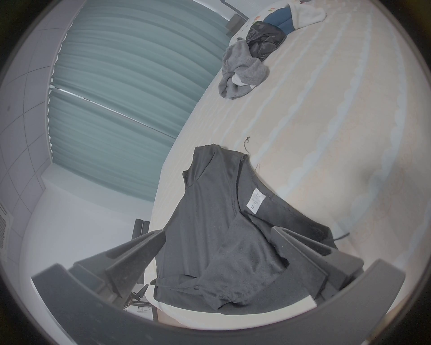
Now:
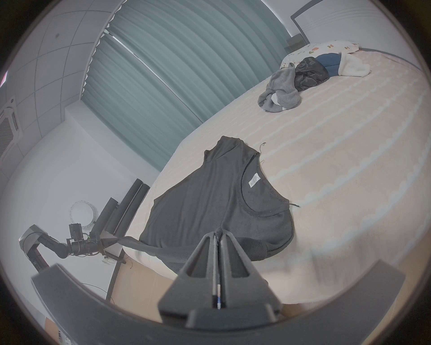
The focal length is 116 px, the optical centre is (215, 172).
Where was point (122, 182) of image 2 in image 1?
[123, 229]
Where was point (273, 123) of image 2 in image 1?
[248, 107]
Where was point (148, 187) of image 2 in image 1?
[148, 225]
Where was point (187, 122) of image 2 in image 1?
[160, 144]
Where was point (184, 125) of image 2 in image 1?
[159, 149]
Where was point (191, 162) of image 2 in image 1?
[175, 189]
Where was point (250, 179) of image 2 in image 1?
[249, 200]
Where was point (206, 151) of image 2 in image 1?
[184, 173]
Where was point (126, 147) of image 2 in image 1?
[113, 193]
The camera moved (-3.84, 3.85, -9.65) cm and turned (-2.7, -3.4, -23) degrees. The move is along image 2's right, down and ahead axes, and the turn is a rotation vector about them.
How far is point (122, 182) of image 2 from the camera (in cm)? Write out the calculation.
Match in image 1: (123, 229)
Lens distortion: too large to triangulate
Estimated depth ~ 187.1 cm
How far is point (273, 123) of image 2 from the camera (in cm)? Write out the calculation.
Match in image 1: (248, 107)
Lens distortion: too large to triangulate
Estimated depth ~ 34.9 cm
